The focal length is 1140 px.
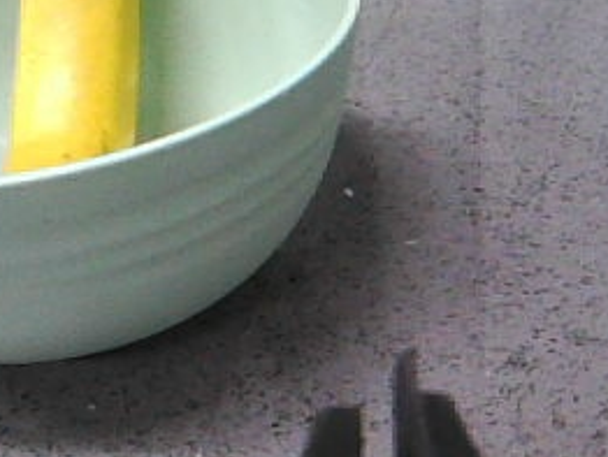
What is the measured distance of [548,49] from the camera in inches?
19.98

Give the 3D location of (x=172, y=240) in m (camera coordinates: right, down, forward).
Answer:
(-0.033, 0.003, 0.290)

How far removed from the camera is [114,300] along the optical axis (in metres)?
0.30

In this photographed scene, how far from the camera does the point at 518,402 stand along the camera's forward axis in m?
0.33

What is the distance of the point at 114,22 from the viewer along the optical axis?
37.9 centimetres

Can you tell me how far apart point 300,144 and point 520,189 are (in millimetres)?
135

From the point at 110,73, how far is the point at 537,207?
156mm

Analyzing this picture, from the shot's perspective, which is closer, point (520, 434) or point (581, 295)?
point (520, 434)

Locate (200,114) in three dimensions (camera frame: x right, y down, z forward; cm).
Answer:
(-3.9, -4.3, 42.9)

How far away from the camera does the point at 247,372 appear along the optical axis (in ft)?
1.13

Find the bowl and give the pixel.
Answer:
(47, 237)

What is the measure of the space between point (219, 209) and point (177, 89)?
0.15 meters

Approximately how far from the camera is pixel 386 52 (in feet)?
1.70

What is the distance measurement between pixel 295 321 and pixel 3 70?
155 millimetres

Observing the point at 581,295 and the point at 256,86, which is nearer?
the point at 581,295

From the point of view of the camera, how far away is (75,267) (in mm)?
283

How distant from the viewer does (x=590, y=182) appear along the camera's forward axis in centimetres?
41.6

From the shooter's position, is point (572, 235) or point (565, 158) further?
point (565, 158)
